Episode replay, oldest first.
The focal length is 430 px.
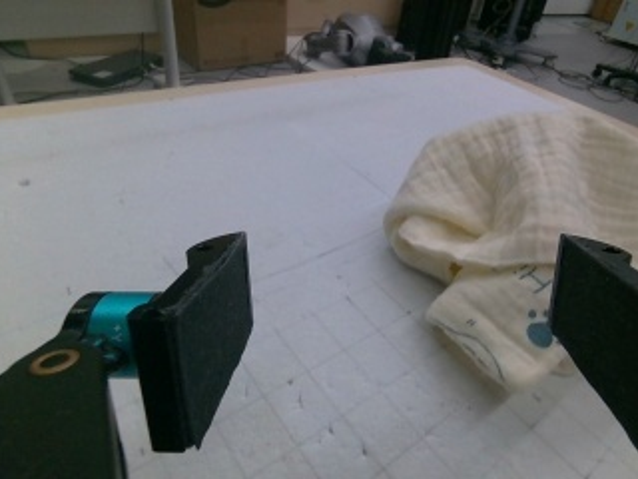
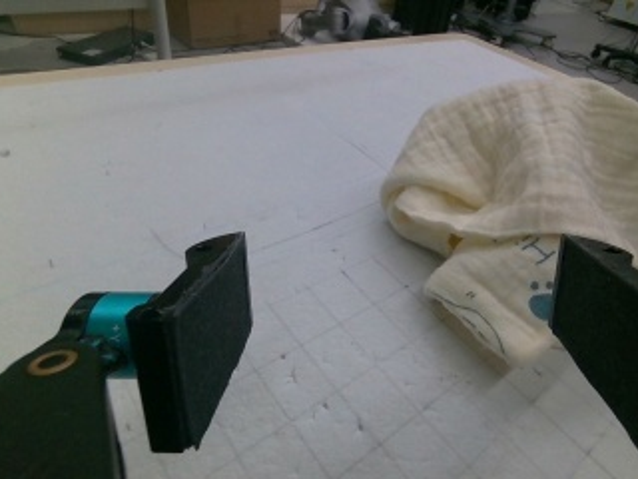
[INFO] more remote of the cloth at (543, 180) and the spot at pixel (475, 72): spot at pixel (475, 72)
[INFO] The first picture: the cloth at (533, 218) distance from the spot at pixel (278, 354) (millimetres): 126
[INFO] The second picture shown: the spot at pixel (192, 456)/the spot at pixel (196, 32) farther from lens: spot at pixel (196, 32)
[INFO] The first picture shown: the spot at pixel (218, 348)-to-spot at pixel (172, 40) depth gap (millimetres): 1697
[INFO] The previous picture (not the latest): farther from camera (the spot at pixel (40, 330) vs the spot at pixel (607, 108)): spot at pixel (607, 108)
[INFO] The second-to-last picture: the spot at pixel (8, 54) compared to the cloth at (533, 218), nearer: cloth at (533, 218)
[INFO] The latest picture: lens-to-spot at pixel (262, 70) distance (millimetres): 391
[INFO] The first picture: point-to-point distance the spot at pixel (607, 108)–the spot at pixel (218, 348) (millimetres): 3144
